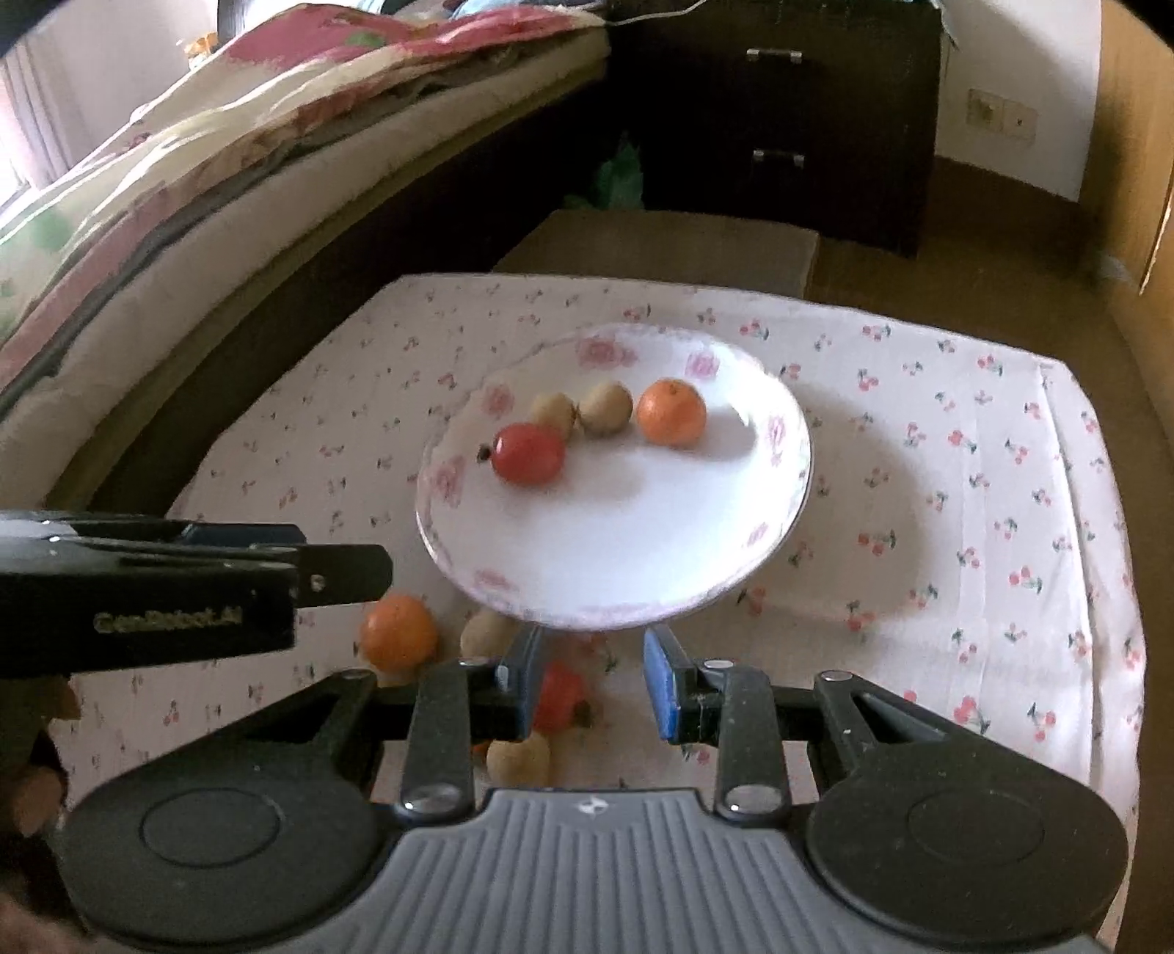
To grasp the tomato at [527, 455], what opening width is needed?
About 3.8 cm.
Edge to edge, how wide is the tan round fruit at [605, 412]?
roughly 3.0 cm
Along the viewing direction, how far away is the white floral plate at [642, 531]?
25.1 cm, roughly.
